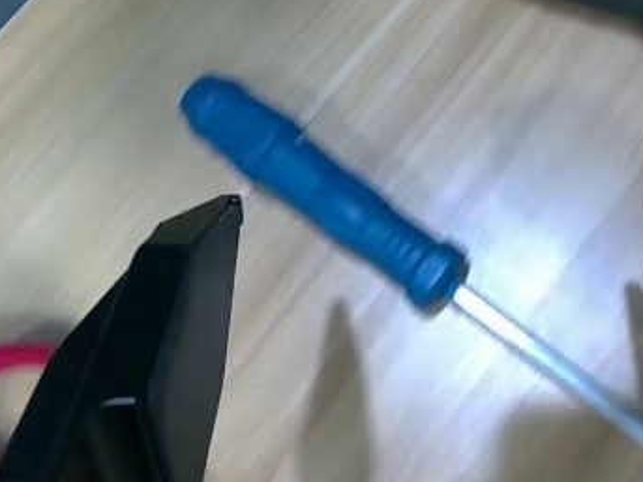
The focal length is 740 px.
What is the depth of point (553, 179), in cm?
21.1
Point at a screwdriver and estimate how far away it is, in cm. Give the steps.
Pixel: (265, 143)
Endpoints: (420, 308), (462, 253)
Size in the image = √((462 − 420)² + (308 − 253)²) = 69 px
Real size ≈ 1.8 cm
Depth = focal length × real size / size in the image = 740 × 1.8 / 69 = 19.3 cm
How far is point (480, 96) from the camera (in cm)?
22.1
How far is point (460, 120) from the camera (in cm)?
22.1
